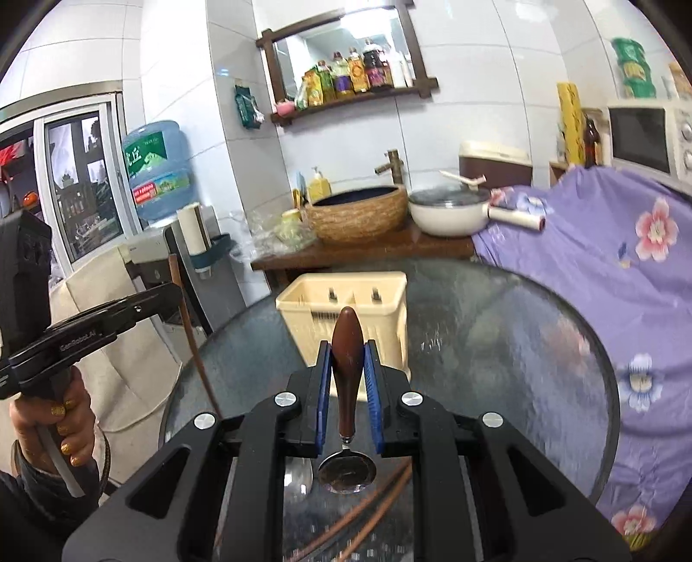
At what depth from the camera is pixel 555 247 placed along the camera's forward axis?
0.54m

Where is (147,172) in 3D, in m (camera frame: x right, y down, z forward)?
(-0.727, -0.390, 0.718)

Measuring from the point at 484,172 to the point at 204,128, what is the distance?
1069 millimetres

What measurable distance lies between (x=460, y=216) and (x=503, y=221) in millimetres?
137

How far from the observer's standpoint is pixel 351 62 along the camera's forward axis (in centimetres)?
84.8

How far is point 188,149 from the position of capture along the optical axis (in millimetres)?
881

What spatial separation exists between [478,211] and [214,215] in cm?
98.7

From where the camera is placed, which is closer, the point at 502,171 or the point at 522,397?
the point at 522,397

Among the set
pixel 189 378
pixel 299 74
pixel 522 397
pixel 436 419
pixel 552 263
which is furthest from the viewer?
pixel 299 74

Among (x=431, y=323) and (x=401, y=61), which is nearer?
(x=431, y=323)

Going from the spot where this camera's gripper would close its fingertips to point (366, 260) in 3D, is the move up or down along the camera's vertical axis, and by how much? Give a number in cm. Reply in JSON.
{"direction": "up", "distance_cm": 9.5}

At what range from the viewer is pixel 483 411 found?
0.27m

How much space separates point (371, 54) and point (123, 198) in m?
1.24

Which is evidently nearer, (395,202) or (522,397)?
(522,397)

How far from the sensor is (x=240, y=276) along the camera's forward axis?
1.12 m

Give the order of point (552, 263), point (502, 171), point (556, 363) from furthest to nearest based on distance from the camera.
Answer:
point (502, 171)
point (552, 263)
point (556, 363)

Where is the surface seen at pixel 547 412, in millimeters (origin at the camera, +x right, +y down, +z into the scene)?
(253, 168, 229)

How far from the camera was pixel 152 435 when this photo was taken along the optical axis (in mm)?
812

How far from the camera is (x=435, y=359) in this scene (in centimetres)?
37.7

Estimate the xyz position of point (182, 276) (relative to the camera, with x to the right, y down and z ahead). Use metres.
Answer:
(-0.595, -0.009, 0.839)

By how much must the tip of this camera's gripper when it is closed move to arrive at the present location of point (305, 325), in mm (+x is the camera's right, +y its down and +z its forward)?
(-47, 18, 174)

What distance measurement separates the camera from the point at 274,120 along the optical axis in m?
1.09

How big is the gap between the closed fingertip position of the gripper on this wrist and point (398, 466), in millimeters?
209

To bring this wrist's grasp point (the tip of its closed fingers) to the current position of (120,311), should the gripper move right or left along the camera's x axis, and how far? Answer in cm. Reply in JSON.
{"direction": "left", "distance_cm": 14.0}

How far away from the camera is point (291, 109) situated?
1.01 m

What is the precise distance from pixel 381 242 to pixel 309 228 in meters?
0.30

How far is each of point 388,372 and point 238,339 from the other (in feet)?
1.68
